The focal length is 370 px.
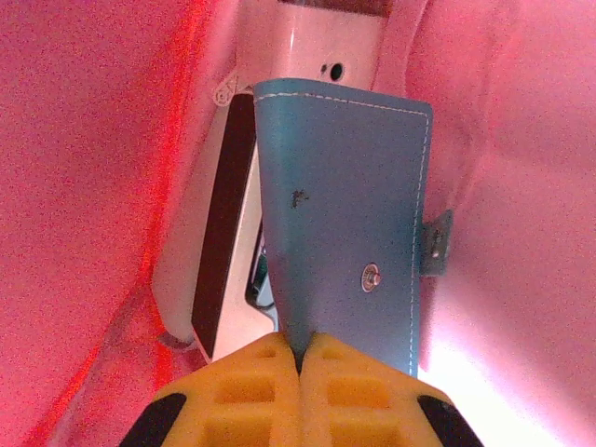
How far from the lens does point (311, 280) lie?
0.292ft

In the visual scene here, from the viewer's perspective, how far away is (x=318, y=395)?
2.54 inches

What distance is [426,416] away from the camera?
5.8 centimetres

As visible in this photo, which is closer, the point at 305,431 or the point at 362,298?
the point at 305,431

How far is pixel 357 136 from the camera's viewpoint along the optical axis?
0.313 feet

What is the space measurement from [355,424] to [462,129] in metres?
0.123

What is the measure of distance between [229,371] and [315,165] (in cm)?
4.8

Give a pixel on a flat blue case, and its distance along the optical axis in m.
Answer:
(344, 223), 0.096 m

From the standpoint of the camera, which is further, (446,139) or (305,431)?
(446,139)

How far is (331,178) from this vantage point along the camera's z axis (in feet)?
0.298

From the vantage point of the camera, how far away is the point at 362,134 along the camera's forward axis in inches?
3.81

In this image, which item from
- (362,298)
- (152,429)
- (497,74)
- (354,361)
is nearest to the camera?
(152,429)

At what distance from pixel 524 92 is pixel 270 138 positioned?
0.102 meters

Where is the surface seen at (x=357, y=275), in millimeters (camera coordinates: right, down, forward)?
(17, 14, 102)

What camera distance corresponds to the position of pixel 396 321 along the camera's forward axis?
4.70 inches

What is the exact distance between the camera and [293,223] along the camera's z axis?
84 mm

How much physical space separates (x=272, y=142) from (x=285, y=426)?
0.180 ft

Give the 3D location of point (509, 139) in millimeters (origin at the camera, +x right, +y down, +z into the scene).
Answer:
(77, -30, 130)
